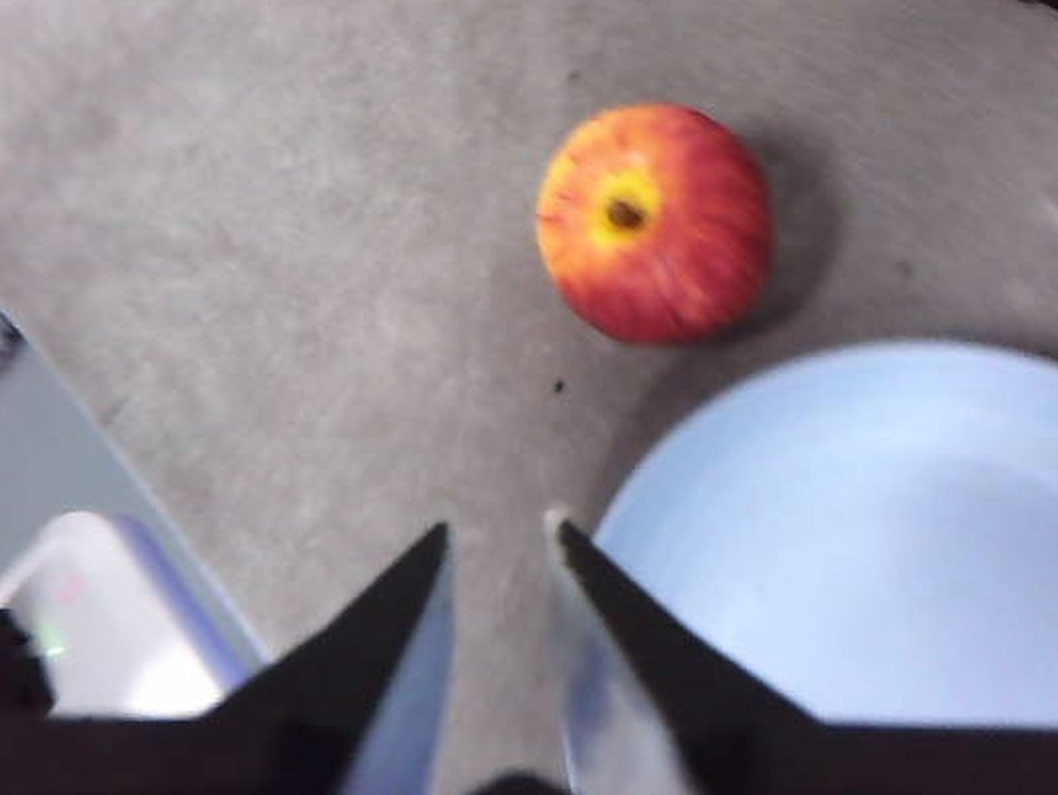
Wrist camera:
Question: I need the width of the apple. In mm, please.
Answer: about 71 mm

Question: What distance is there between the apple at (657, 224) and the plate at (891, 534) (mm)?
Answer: about 117 mm

